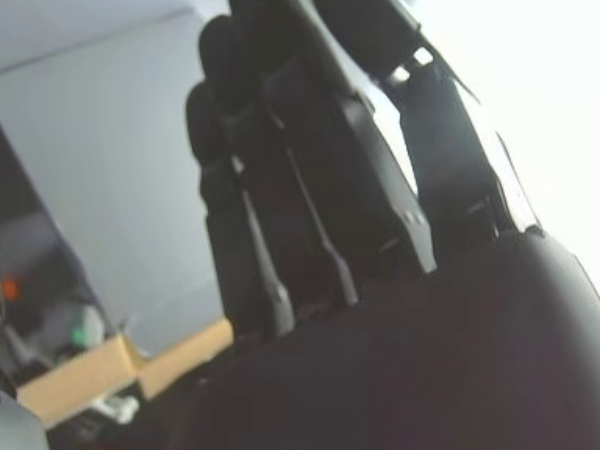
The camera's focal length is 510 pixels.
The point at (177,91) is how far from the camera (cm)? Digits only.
32.7

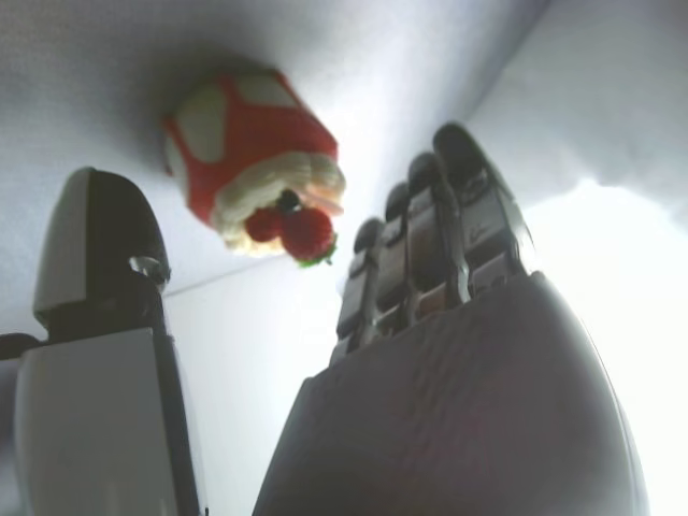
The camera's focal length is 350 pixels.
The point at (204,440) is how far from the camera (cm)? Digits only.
20.7

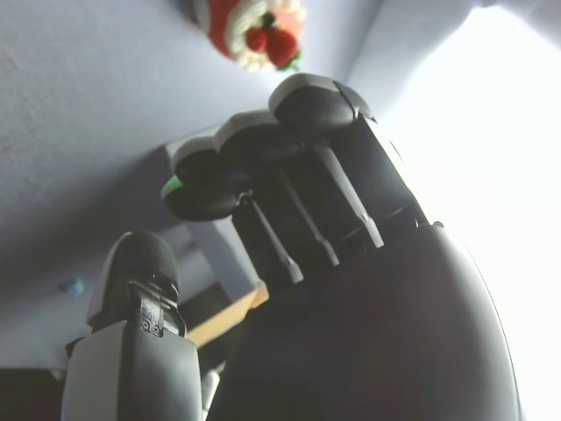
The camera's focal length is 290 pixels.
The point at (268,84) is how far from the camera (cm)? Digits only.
31.3

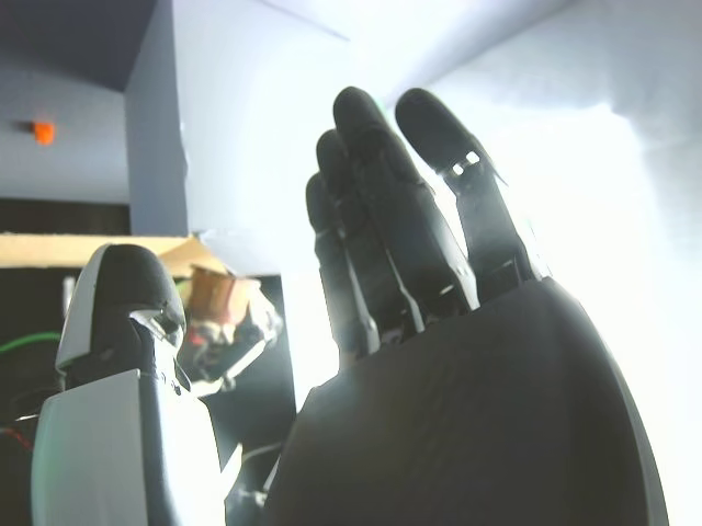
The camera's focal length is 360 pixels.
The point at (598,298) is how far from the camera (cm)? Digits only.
26.8

